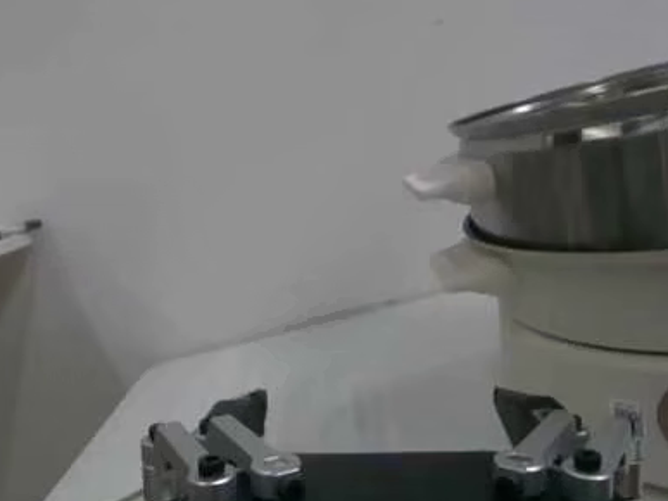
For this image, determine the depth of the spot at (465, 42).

Approximately 26.5 in.

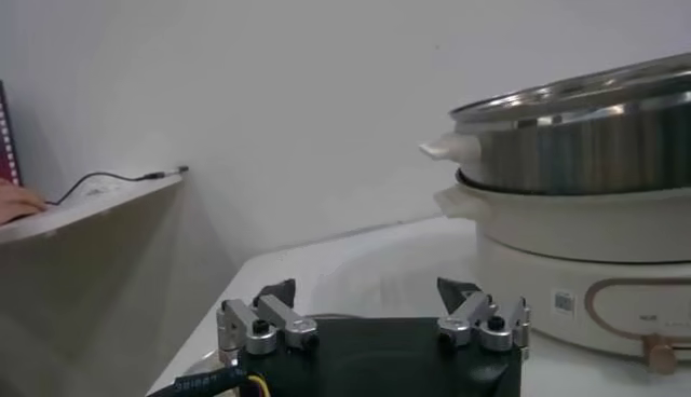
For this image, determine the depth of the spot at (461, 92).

Approximately 26.6 in.

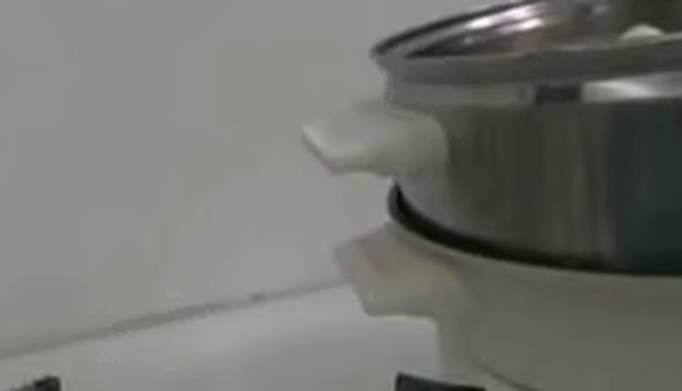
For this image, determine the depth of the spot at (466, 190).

Approximately 12.7 in.

